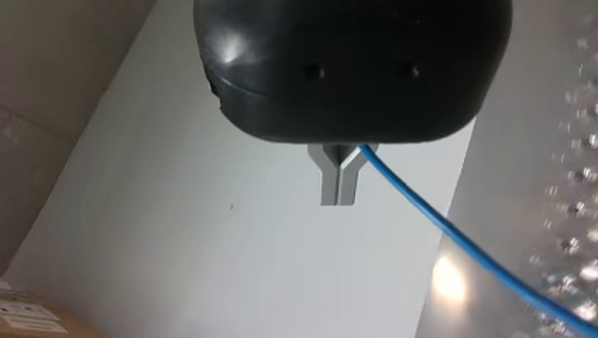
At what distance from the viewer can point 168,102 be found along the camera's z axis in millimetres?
1830

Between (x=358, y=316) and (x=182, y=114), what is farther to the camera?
(x=182, y=114)

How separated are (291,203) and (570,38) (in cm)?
98.3

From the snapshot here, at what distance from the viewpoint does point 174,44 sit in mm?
2037

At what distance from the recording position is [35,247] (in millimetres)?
1892

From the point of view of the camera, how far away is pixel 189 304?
49.88 inches

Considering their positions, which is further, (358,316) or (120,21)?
(120,21)

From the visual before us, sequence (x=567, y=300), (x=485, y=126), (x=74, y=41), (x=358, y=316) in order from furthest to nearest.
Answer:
(x=74, y=41), (x=358, y=316), (x=485, y=126), (x=567, y=300)

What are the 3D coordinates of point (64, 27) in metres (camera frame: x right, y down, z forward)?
(-1.132, -0.733, 2.029)

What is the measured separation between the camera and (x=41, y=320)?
1.45 meters

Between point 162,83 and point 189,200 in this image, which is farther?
point 162,83

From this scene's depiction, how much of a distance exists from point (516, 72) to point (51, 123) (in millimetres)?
2215

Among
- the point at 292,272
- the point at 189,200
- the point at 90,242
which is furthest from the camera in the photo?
the point at 90,242

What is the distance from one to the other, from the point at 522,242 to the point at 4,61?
2.21 metres

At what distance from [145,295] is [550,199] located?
1.38 metres

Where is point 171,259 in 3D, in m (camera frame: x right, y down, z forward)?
(-0.430, 0.252, 1.395)

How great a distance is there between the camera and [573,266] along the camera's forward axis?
20.8 centimetres

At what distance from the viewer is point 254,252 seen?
3.969ft

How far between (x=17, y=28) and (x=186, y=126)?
931 mm

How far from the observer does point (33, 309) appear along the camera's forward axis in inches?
61.20

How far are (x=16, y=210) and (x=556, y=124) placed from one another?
226.0 cm

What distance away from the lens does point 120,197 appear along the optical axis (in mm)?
1710

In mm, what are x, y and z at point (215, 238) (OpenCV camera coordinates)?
(-274, 175, 1324)
